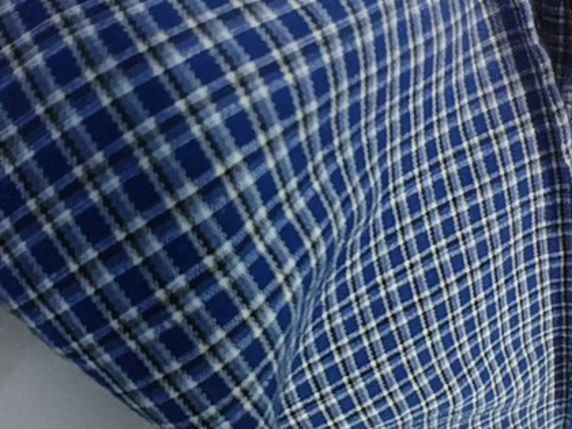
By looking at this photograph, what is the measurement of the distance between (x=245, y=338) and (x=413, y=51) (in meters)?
0.060

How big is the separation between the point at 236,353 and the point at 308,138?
0.036m

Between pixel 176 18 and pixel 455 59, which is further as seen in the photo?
pixel 455 59

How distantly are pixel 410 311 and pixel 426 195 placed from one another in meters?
0.025

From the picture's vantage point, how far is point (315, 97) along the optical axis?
0.233 ft

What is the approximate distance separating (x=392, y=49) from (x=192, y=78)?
38 mm

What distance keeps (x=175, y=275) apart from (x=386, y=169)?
4.4cm

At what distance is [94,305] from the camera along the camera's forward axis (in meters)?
0.063

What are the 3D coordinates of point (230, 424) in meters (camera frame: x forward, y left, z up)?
(0.072, 0.009, -0.035)

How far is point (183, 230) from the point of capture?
0.065 m

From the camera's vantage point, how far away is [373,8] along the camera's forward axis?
0.073 meters

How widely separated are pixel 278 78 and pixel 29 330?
0.057 meters

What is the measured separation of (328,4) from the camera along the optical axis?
0.225 feet

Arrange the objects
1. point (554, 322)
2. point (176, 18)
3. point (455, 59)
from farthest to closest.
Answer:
point (554, 322)
point (455, 59)
point (176, 18)

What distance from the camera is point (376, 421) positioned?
10.0 cm

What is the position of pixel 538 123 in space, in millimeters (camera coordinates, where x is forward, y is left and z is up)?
(97, -60, 21)

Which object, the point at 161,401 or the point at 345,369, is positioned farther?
the point at 345,369

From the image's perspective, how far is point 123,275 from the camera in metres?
0.063

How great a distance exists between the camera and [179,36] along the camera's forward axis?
6.0 centimetres

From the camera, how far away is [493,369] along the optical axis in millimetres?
112

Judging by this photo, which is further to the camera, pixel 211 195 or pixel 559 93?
pixel 559 93

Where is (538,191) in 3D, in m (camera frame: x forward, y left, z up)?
(0.101, -0.062, 0.006)

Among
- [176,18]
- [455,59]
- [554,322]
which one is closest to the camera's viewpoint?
[176,18]
